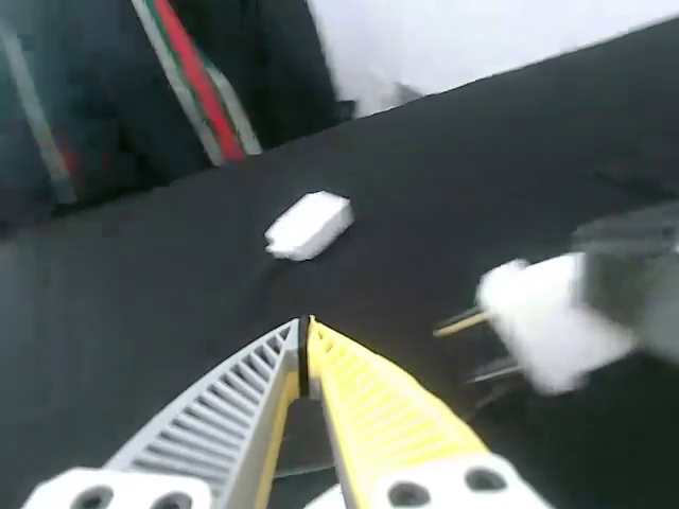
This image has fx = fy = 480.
1. is the spot at pixel (607, 117) nearer to camera compared to the white outlet socket located at (310, 226)
No
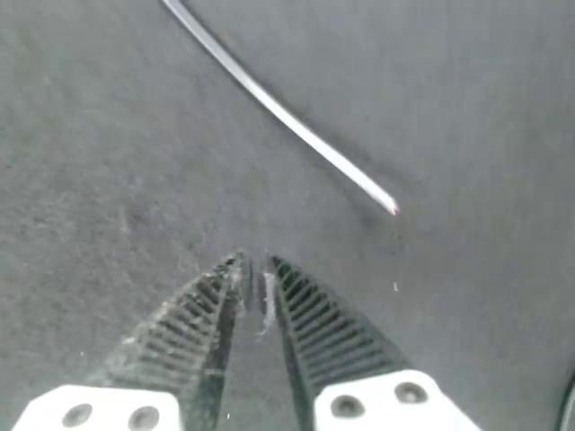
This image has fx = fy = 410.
2. is the spot at pixel (269, 101) nearer to camera compared to the spot at pixel (471, 291)
Yes
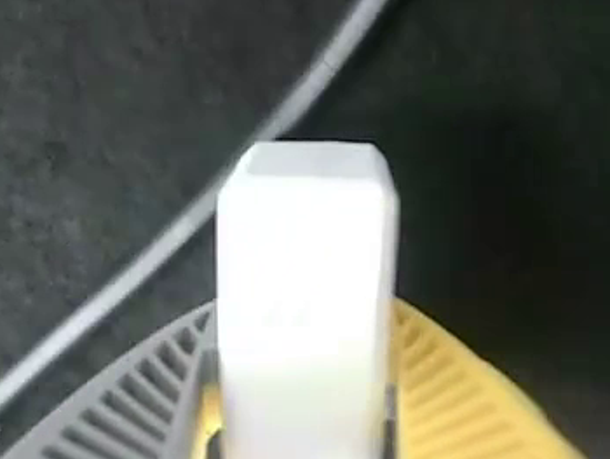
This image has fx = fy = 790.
3. is the spot at pixel (0, 442) nearer to camera compared to the spot at pixel (565, 259)
No
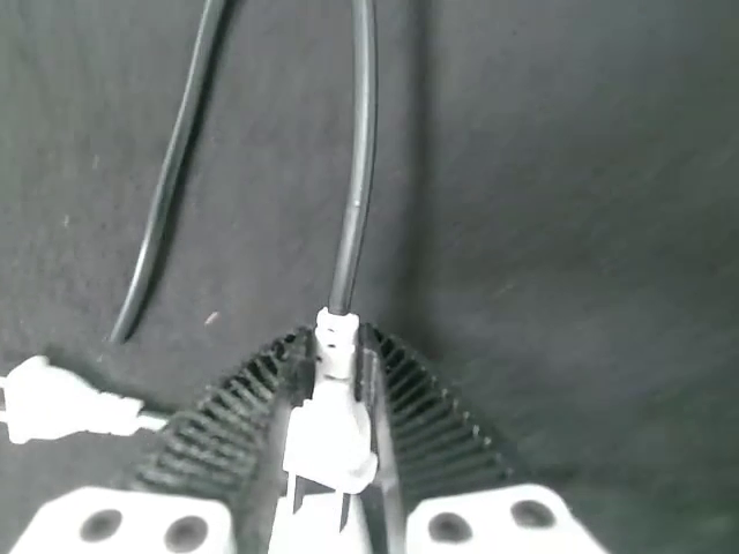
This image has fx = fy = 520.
4. is the spot at pixel (181, 473) nearer to camera compared to the spot at pixel (649, 513)
Yes
